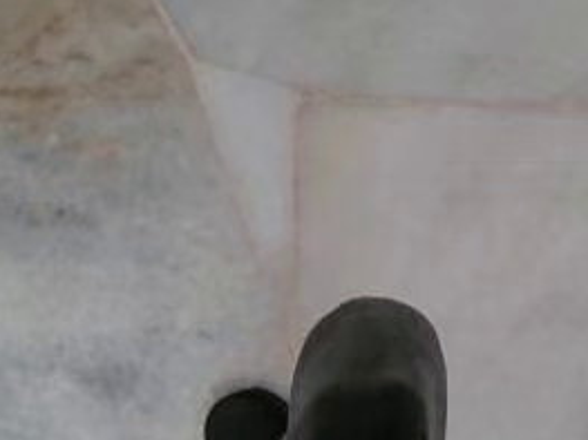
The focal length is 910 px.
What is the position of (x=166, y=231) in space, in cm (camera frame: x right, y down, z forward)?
(-8.8, 0.9, 66.9)

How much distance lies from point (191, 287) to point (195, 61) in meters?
0.162

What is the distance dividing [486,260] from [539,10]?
18.7 centimetres

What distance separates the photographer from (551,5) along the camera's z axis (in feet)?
2.132

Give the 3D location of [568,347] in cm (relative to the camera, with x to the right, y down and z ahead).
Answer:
(19.6, 9.1, 62.1)

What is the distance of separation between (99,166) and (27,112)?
6.5 cm

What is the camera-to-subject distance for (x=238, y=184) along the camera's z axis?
2.181ft

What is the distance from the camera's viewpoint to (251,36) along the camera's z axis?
0.676 metres

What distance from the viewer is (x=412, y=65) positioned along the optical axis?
2.158ft

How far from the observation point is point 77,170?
68.4cm

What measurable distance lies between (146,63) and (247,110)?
0.080 m

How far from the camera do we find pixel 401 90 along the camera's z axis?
657 millimetres

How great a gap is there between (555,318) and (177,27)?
343 mm

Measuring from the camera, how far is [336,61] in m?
0.665

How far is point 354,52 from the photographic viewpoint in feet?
2.180

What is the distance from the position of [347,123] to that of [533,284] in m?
0.176

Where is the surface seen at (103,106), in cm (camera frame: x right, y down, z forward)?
(-13.2, -8.0, 68.6)

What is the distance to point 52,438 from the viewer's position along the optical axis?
26.21 inches

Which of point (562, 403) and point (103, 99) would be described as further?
point (103, 99)
